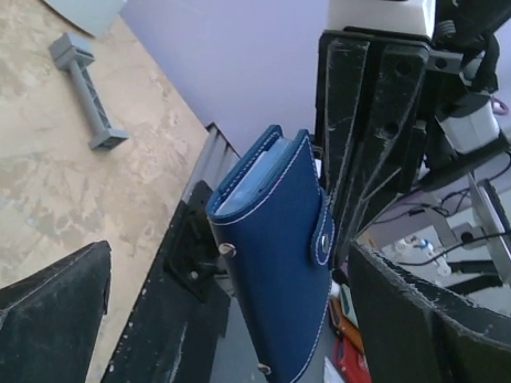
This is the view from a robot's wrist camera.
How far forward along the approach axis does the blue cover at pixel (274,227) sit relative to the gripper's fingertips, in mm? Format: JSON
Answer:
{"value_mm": 21}
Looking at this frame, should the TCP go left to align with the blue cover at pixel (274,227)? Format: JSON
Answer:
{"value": false}
